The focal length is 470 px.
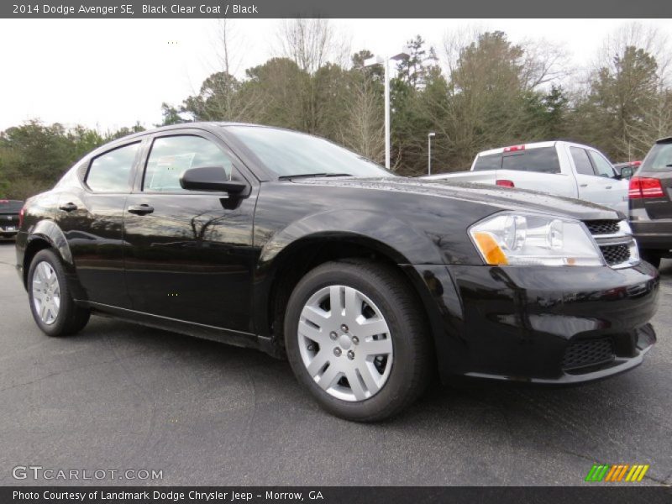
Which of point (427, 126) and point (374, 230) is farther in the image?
point (427, 126)

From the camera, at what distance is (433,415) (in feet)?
7.45

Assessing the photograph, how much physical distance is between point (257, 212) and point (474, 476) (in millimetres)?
1574

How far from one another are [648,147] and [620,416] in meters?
32.8

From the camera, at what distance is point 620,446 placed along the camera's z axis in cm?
196

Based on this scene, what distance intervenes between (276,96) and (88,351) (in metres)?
27.4

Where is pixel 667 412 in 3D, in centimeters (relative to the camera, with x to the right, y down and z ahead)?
(156, 76, 222)

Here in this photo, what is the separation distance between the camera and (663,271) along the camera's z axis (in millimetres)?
6016

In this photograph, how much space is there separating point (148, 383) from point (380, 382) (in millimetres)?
1502

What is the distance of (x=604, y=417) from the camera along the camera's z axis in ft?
7.20

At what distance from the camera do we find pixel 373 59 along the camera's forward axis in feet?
51.3

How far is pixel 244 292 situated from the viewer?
2512mm

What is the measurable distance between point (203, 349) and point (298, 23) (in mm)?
27347

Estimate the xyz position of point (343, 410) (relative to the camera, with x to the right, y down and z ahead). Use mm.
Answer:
(38, 746, 2215)

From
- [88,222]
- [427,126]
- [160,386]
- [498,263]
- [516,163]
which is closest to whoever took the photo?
[498,263]

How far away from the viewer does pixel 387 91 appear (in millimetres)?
15891

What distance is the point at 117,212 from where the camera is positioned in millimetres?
3146

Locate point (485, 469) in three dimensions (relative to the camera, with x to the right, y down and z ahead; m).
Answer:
(0.58, 0.85, 1.84)

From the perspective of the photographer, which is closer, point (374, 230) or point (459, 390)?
point (374, 230)

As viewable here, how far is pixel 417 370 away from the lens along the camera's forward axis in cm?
201

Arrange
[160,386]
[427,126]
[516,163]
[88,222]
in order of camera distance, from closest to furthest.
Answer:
[160,386]
[88,222]
[516,163]
[427,126]

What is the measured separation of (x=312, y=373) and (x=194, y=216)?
44.4 inches
